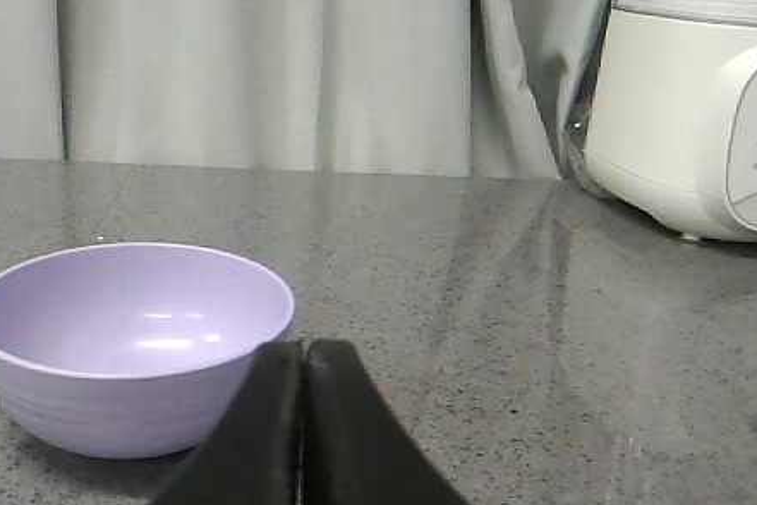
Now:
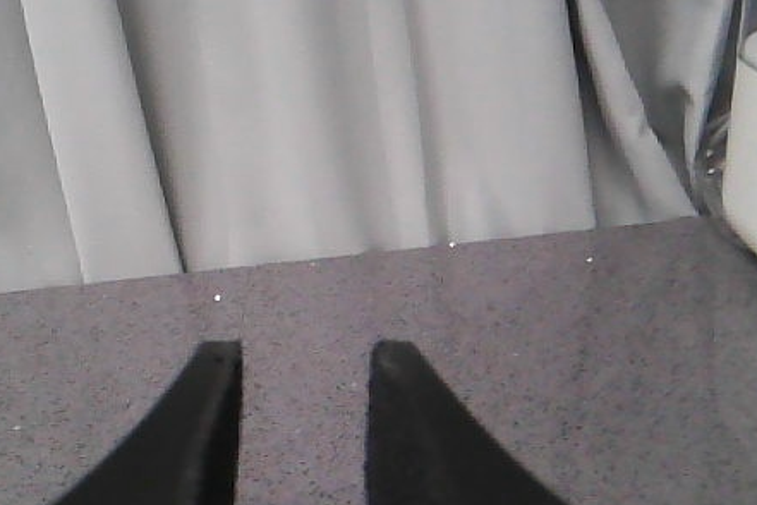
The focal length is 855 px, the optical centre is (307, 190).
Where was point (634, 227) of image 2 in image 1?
[504, 180]
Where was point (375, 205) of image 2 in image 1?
[267, 122]
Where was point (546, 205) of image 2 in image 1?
[427, 146]
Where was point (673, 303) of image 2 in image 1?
[532, 224]
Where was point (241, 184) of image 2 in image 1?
[139, 81]
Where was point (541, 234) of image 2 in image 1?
[419, 177]
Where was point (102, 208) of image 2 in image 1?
out of view
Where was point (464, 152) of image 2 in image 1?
[359, 83]
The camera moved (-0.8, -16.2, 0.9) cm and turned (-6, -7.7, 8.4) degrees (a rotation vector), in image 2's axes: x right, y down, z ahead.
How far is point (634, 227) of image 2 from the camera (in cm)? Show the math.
Match in image 1: (504, 180)
Lens distortion: small
With the camera's turn undone = (504, 180) rotated by (6, 7.7, -8.4) degrees = (621, 49)
Shift in y = 49 - 227 = -178 px
Pixels from centre = 49 - 190 = -141 px
Depth = (focal length * move down - pixels from centre * move ahead) / shift = (855 * (-16.2) - (-141) * 0.9) / (-178) = (-13851 - (-126.9)) / (-178) = -13724.1 / (-178) = 77.1 cm
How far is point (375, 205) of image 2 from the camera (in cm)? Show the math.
Match in image 1: (267, 122)
Lens distortion: small
With the camera's turn undone = (267, 122) rotated by (6, 7.7, -8.4) degrees = (366, 29)
Shift in y = 29 - 205 = -176 px
Pixels from centre = 29 - 190 = -161 px
Depth = (focal length * move down - pixels from centre * move ahead) / shift = (855 * (-16.2) - (-161) * 0.9) / (-176) = (-13851 - (-144.9)) / (-176) = -13706.1 / (-176) = 77.9 cm
